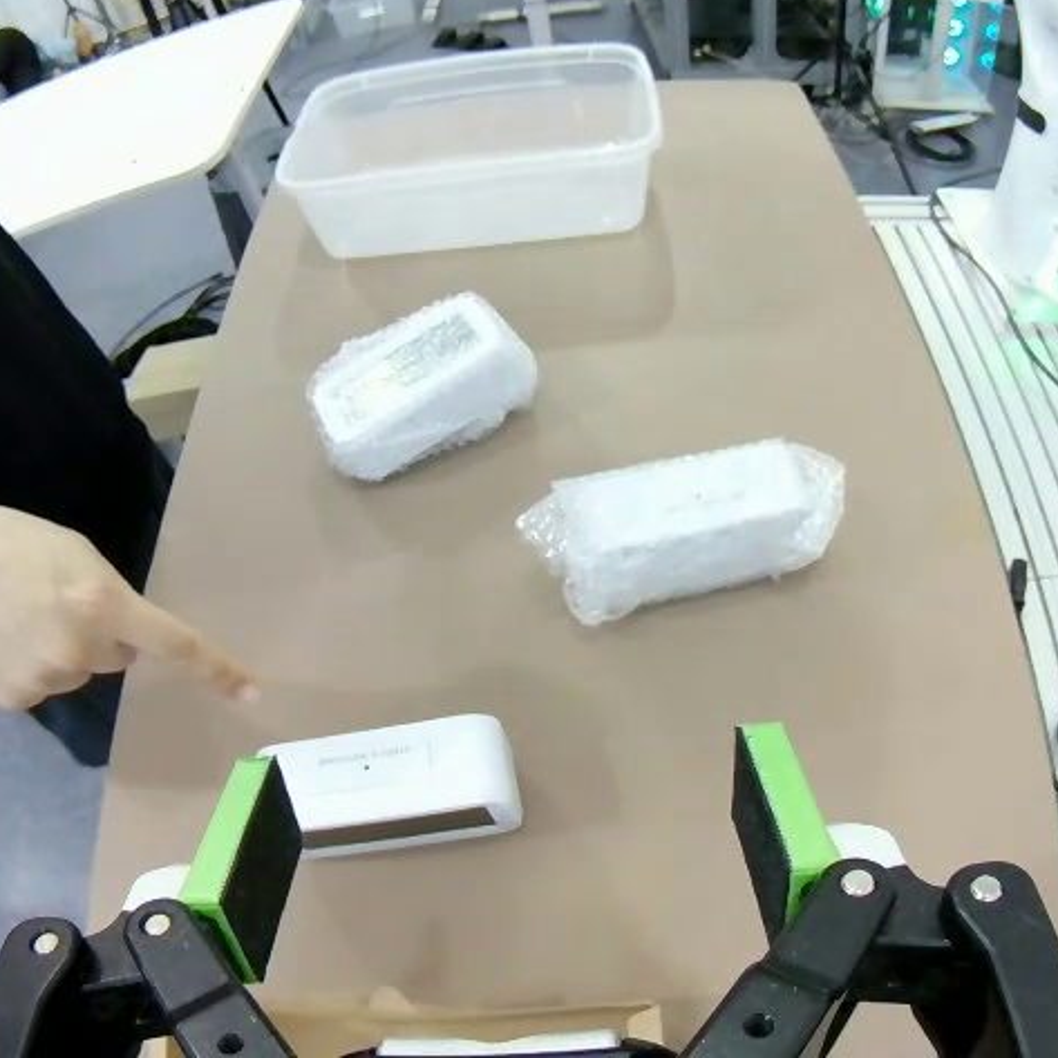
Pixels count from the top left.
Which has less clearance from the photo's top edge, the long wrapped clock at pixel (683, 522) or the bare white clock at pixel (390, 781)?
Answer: the long wrapped clock
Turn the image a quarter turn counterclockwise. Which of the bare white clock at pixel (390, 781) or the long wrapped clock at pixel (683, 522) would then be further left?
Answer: the long wrapped clock
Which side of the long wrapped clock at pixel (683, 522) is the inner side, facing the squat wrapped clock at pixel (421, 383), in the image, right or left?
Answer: left
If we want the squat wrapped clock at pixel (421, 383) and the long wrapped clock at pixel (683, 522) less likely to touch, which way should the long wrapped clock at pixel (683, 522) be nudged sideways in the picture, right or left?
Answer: right
